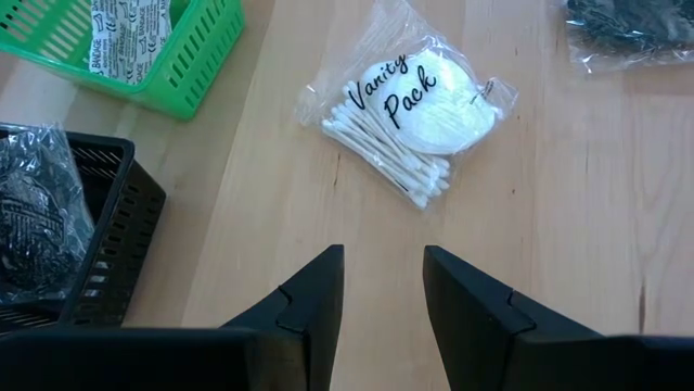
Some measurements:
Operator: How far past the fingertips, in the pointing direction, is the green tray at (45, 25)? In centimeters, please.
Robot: 18.3 centimeters
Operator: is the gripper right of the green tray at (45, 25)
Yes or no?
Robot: yes
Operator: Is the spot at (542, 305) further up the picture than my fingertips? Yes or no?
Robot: no
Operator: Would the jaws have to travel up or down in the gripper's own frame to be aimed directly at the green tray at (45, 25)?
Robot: up
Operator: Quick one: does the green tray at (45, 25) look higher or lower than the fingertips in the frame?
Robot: higher
